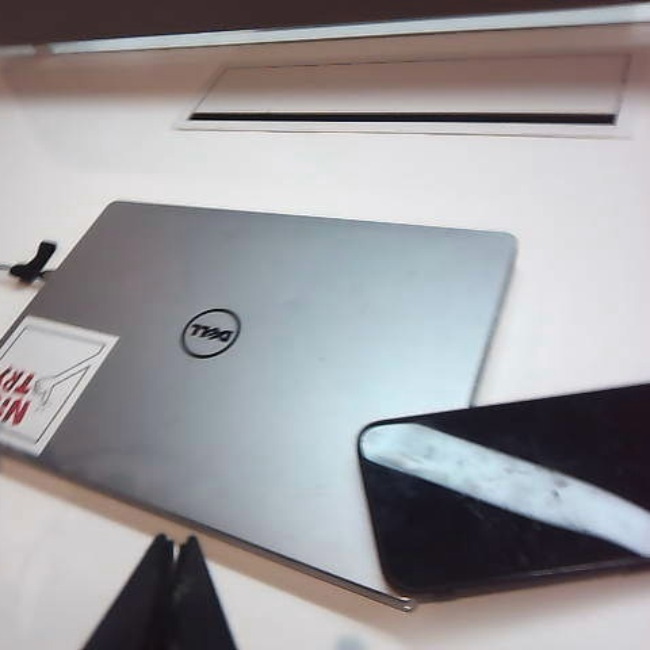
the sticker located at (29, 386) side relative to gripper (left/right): left
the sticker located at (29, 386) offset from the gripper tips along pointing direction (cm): 26.4
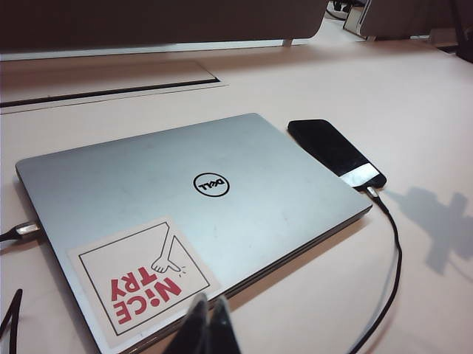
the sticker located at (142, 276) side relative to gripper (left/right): left
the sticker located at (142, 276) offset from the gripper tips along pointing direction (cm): 13.1
